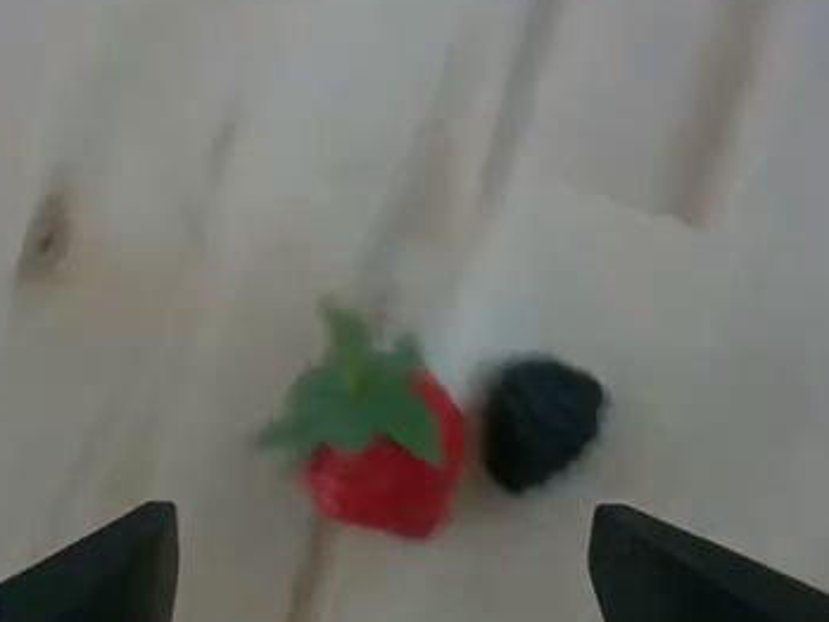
If you trim the photo inward from its right edge, which gets cut off first, the dark berry or the red strawberry at column 376, row 449?
[a] the dark berry [b] the red strawberry
Answer:
[a] the dark berry
If every pixel's y were replaced by height minus y, which side would the dark berry land on, left or right?
[a] left [b] right
Answer:
[b] right
